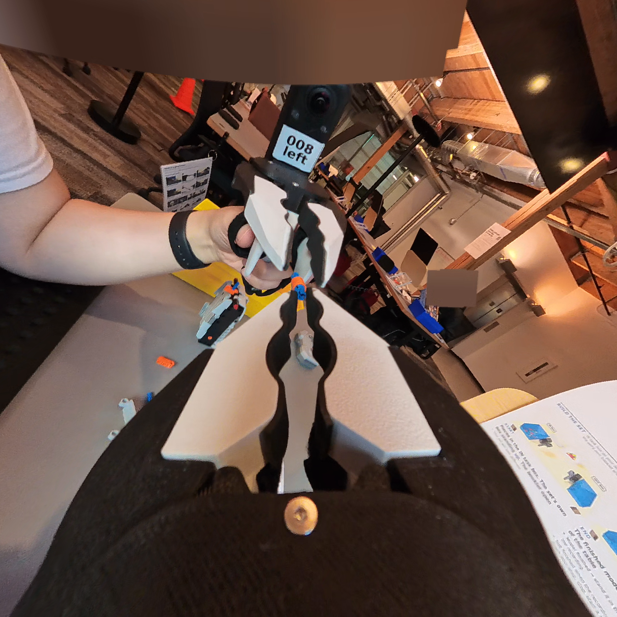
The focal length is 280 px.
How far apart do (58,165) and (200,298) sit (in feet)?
5.91

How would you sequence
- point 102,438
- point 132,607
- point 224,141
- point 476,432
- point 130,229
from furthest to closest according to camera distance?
point 224,141, point 130,229, point 102,438, point 476,432, point 132,607

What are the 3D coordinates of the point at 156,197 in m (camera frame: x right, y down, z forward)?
(-1.159, -0.843, 2.184)

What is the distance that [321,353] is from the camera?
0.10 metres

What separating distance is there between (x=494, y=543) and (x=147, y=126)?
3.88 m

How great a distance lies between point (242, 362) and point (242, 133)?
6.850 feet

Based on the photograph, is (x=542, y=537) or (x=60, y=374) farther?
(x=60, y=374)

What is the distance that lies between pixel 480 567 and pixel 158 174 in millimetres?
2868

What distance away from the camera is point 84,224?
0.34 m

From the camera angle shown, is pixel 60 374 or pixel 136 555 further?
pixel 60 374

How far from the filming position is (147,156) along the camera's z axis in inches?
99.04

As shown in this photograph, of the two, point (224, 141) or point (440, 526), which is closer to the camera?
point (440, 526)

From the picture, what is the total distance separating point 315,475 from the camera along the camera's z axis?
0.47m

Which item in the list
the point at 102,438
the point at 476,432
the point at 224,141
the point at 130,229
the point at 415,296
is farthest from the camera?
the point at 415,296

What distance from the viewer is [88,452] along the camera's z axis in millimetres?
287

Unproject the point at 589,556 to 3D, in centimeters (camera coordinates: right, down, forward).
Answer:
(32.1, 28.4, 32.0)

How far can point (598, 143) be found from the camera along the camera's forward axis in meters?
2.75

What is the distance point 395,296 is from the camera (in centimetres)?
244.4

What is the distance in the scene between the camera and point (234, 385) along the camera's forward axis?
0.265 ft

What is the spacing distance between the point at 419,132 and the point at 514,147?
10.560ft

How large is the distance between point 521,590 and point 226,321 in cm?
46.8

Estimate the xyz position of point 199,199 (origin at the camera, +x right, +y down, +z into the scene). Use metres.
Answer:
(-0.659, -0.658, 1.734)

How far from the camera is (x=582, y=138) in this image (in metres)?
2.70
